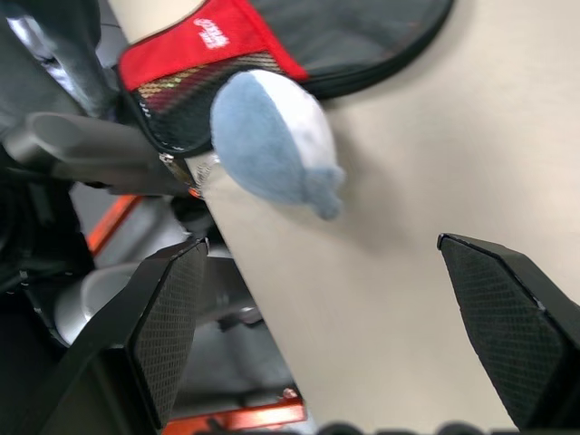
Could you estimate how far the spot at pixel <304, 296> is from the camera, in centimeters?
24 centimeters
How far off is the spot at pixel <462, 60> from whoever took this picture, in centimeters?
26 centimeters
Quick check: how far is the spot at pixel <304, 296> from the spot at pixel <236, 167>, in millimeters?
97 millimeters
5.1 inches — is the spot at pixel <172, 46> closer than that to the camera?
no
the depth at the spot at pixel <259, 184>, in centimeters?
21 centimeters
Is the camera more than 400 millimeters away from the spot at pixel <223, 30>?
no
